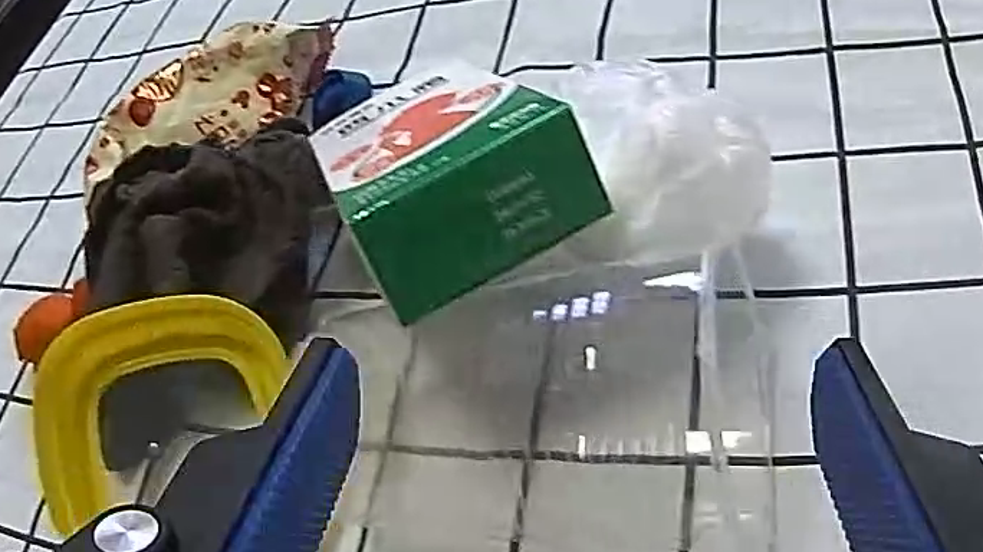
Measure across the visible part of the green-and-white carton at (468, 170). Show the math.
Actual size ≈ 5.0 cm
Edges: (351, 232), (575, 115)
Size in the image = √((575 − 351)² + (232 − 115)²) = 253 px
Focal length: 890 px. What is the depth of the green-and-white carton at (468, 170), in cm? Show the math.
Distance = focal length × actual size ÷ size in the image = 890 × 5.0 ÷ 253 = 17.6 cm
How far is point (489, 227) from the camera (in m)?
0.175
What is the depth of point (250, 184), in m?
0.246
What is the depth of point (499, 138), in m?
0.174
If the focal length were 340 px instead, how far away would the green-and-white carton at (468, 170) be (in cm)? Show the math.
Distance = focal length × actual size ÷ size in the image = 340 × 5.0 ÷ 253 = 6.7 cm
